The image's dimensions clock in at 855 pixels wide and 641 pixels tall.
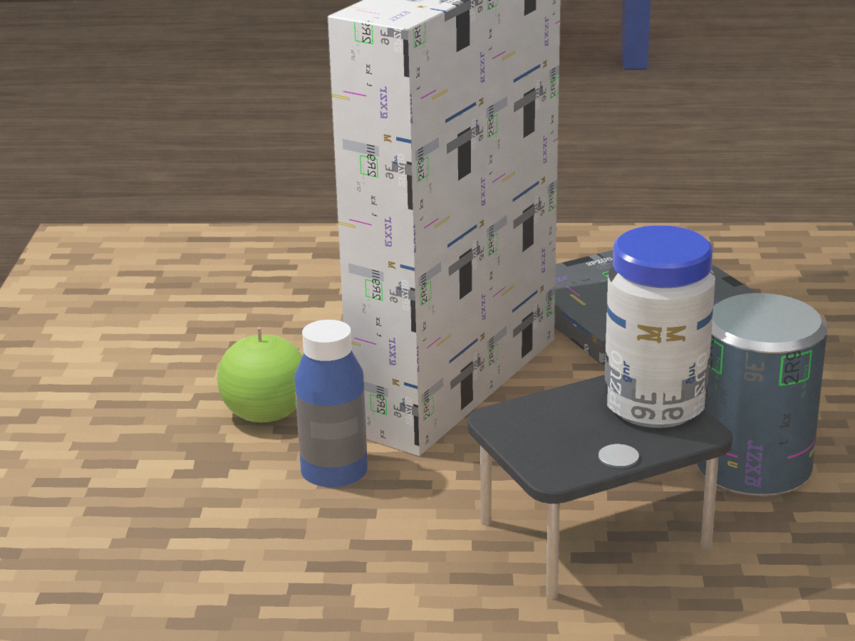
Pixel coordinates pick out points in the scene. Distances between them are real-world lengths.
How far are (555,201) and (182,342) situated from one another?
29.9 cm

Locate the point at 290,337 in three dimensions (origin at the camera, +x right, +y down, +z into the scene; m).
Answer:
(-0.103, 0.013, 1.215)

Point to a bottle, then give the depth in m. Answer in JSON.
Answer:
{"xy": [330, 407], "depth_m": 1.006}

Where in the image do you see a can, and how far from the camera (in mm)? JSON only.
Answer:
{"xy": [766, 391], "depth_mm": 974}

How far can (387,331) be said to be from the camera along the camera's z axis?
1034mm

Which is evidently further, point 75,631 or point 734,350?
point 734,350

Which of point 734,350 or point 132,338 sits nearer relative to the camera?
point 734,350

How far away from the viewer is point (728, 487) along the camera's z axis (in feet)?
3.326

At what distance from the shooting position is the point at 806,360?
97.0 cm

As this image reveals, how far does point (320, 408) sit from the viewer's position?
1.008 m

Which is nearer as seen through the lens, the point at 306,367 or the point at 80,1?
the point at 306,367

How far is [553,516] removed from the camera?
2.954 ft

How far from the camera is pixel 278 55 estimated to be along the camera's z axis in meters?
3.771

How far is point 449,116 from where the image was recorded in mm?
993

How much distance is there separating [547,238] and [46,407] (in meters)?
0.372

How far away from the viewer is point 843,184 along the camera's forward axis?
119.10 inches

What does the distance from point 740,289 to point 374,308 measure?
0.333 meters

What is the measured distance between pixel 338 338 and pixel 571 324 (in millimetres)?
255

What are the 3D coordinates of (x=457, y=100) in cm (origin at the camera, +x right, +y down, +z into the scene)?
(1.8, -13.5, 99.7)
